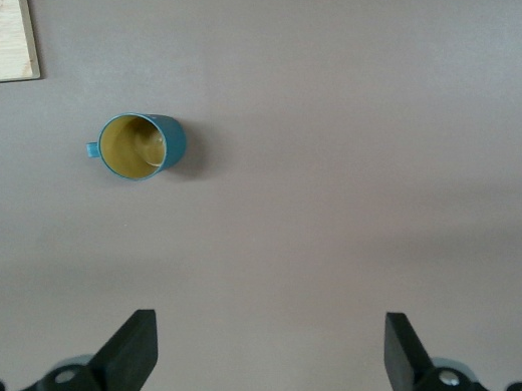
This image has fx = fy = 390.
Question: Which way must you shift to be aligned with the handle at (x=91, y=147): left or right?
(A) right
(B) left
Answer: B

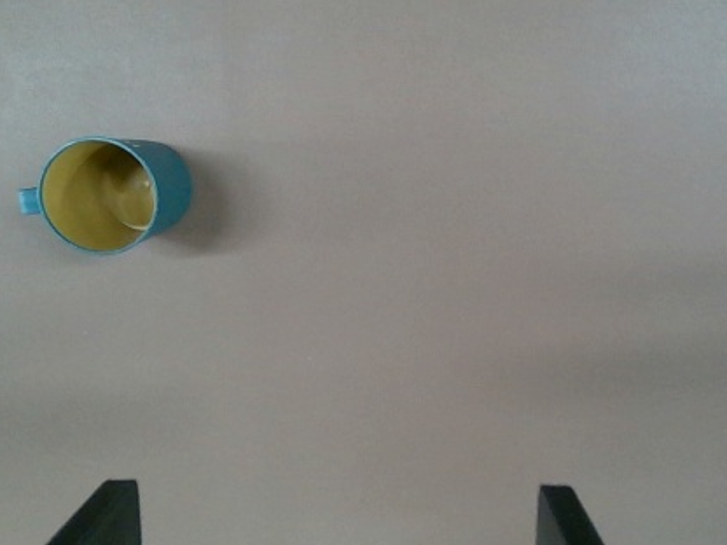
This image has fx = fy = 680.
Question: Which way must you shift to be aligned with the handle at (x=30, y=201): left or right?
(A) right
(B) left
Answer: B

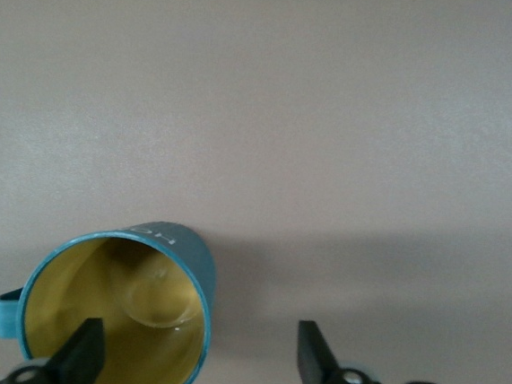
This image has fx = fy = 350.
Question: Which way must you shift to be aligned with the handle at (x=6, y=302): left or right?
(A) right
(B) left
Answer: B

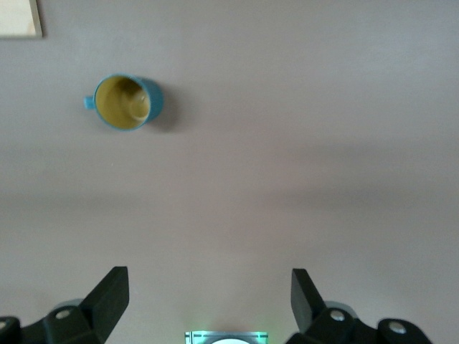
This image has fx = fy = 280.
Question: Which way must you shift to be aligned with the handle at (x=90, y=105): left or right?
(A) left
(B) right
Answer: A

